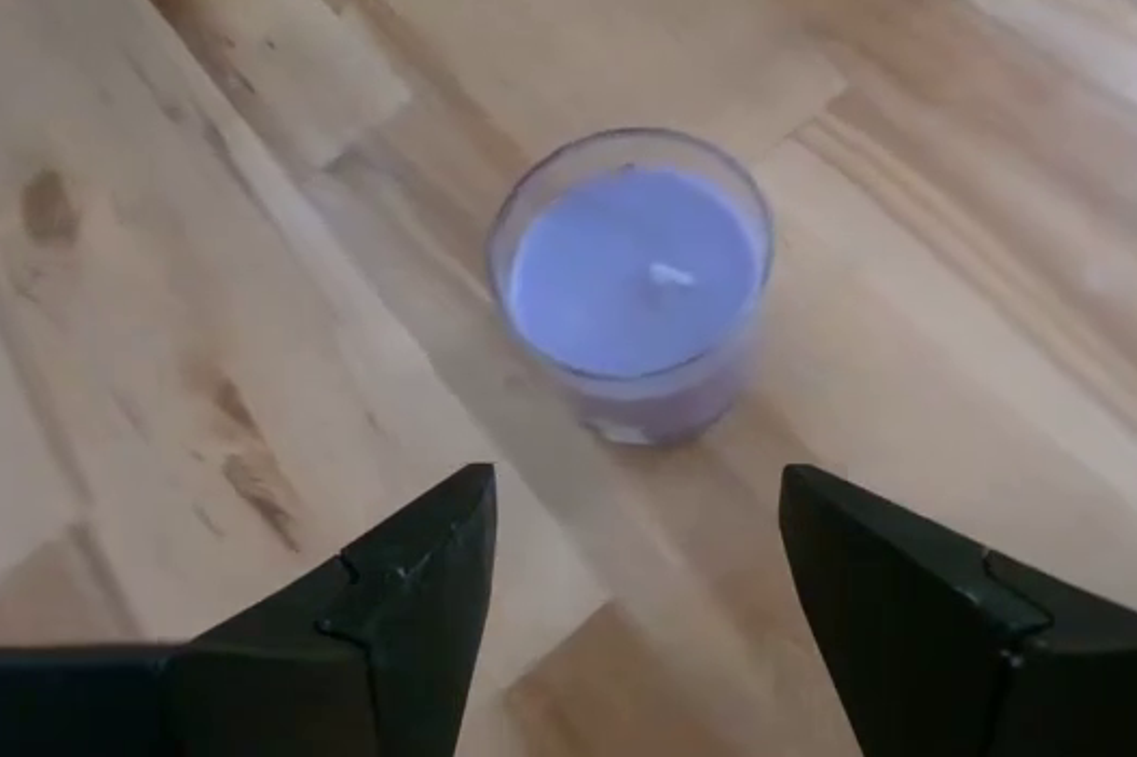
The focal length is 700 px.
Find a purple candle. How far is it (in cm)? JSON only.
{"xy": [633, 281], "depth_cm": 13.0}
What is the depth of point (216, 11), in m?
0.235
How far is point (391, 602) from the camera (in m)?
0.063
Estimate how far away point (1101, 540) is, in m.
0.134
